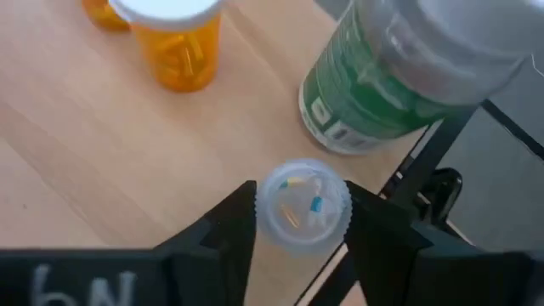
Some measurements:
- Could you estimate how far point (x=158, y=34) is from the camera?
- Close to 10.8 cm.
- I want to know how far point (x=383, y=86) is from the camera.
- That's 9.7 cm.
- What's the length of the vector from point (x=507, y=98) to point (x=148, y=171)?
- My estimate is 136.9 cm.
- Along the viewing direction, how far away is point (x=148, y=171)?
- Close to 13.9 cm.
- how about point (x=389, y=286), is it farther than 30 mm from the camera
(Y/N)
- Y
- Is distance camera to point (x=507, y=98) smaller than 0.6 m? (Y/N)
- N
